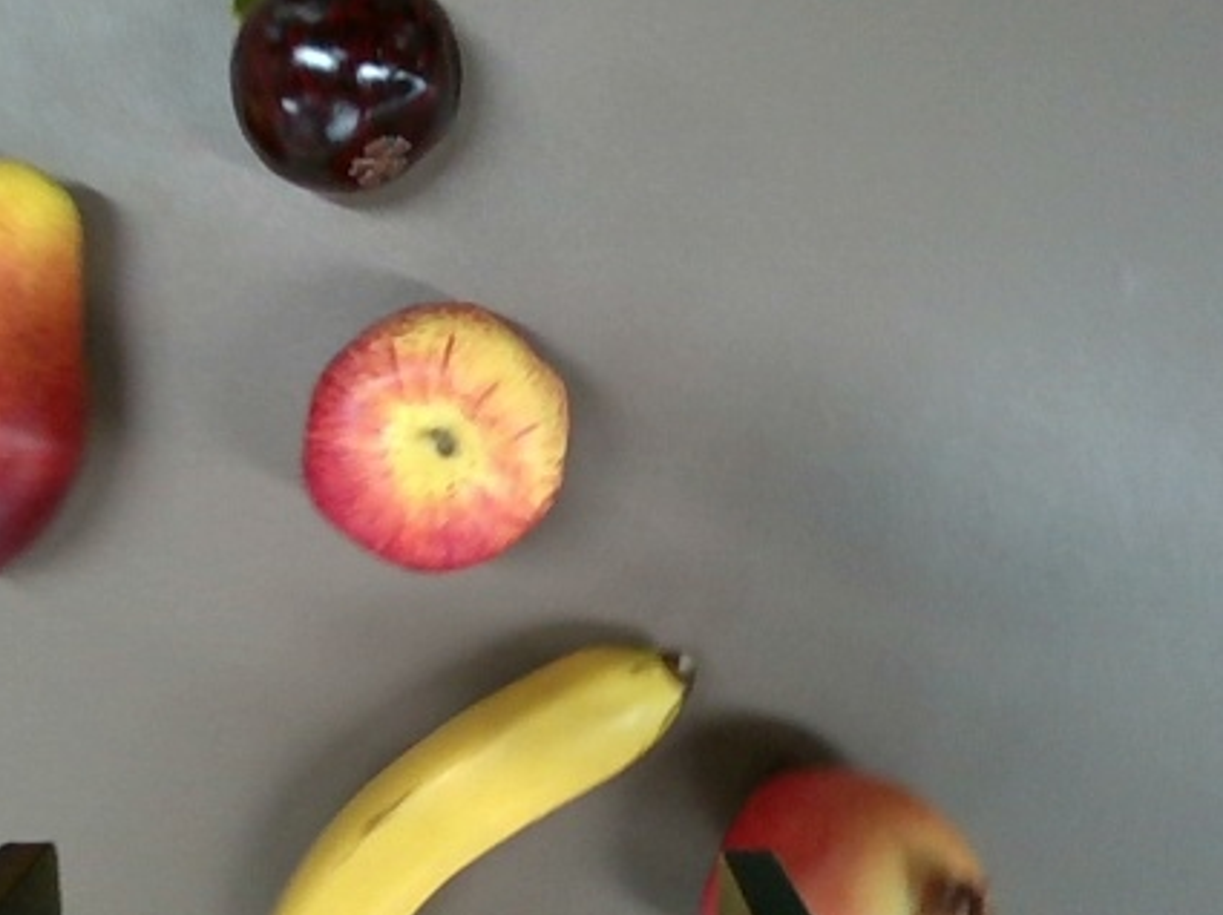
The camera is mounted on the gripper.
Find the true width of the apple near <438, 415>.
A. 0.067 metres
B. 0.040 metres
C. 0.185 metres
D. 0.111 metres
A
Please tell me the depth of the dark fruit near <343, 56> as seen from the camera.
A. 0.274 metres
B. 0.391 metres
A
Tell me the distance from the camera to the banana near <574, 720>.
A. 0.326 metres
B. 0.156 metres
A
